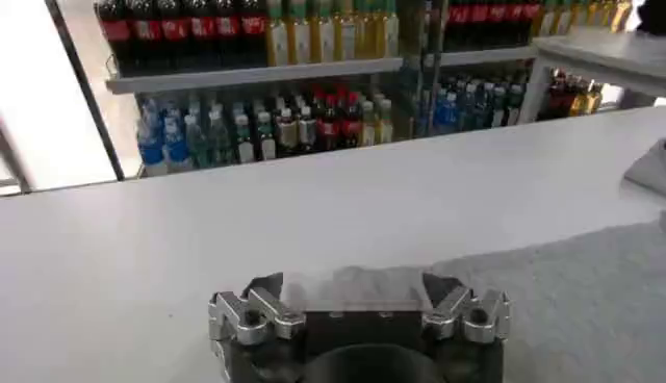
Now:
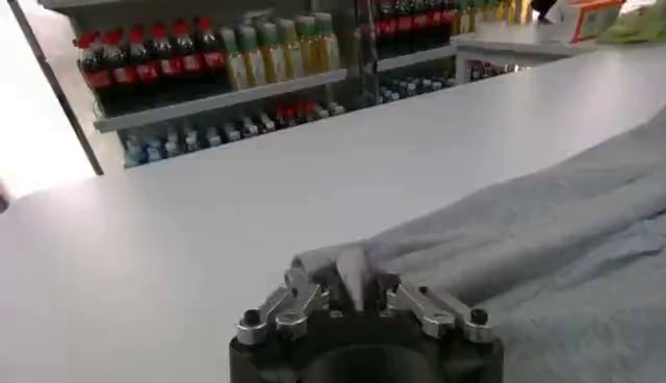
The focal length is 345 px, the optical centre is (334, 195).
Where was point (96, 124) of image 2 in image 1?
[109, 83]
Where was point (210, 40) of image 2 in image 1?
[252, 1]
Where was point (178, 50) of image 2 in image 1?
[214, 8]
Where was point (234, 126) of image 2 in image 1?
[265, 105]
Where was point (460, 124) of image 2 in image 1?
[622, 193]
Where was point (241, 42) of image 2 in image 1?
[288, 8]
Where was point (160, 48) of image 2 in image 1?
[192, 3]
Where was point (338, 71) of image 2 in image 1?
[393, 59]
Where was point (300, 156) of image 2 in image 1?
[378, 211]
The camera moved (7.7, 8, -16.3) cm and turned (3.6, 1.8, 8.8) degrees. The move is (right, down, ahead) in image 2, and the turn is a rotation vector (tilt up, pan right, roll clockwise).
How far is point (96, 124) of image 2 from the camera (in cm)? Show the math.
Same point in image 1: (109, 83)
Lens distortion: small
With the camera's turn undone = (109, 83) rotated by (-3.6, -1.8, -8.8) degrees = (84, 141)
Disparity in y = 141 - 124 = 17 px
Pixels from centre = 141 - 195 = -54 px
Depth = (focal length * move down - pixels from centre * move ahead) / disparity = (345 * 8 - (-54) * (-16.3)) / 17 = (2760 - 880.2) / 17 = 1879.8 / 17 = 110.6 cm
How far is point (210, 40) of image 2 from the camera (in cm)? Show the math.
Same point in image 1: (252, 1)
Lens distortion: small
With the camera's turn undone = (252, 1) rotated by (-3.6, -1.8, -8.8) degrees = (217, 42)
Disparity in x = 217 - 210 = 7 px, too small to triangulate
Depth by eye: about 114.6 cm
